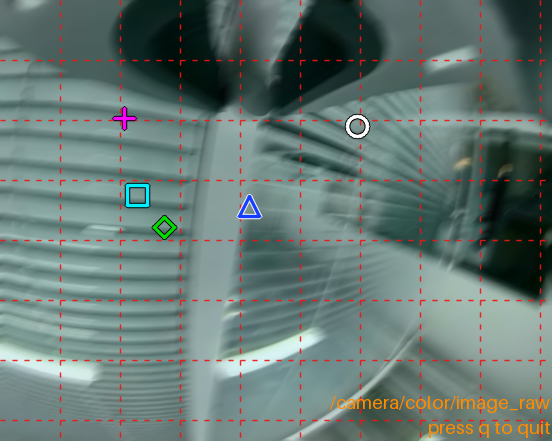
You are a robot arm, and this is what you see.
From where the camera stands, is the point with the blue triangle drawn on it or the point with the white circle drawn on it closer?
the point with the blue triangle drawn on it
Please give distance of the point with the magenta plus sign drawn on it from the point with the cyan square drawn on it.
approx. 2 inches
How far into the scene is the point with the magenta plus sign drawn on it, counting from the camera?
approx. 3 inches
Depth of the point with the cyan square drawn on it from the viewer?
approx. 4 inches
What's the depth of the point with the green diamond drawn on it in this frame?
approx. 5 inches
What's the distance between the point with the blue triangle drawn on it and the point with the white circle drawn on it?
approx. 7 inches
